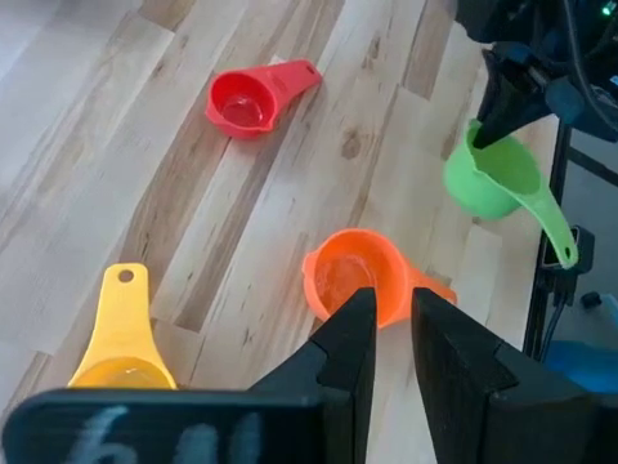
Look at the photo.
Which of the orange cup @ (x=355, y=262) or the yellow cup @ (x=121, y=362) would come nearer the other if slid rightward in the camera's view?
the yellow cup
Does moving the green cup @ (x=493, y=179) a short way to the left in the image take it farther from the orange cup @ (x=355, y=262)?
no
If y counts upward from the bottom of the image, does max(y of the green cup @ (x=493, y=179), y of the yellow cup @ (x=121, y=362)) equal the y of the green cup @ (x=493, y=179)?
yes
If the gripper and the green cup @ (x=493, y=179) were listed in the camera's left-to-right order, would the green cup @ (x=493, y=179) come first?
no
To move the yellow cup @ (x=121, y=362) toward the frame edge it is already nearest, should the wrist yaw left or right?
right
